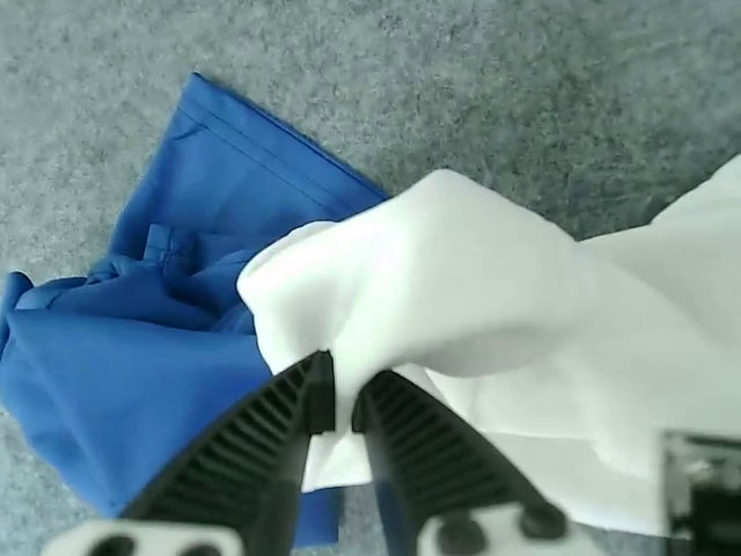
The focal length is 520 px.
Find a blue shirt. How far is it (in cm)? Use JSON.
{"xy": [140, 336], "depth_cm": 16.2}
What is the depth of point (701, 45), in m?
0.187
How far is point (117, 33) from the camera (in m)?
0.255
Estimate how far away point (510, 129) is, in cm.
20.5
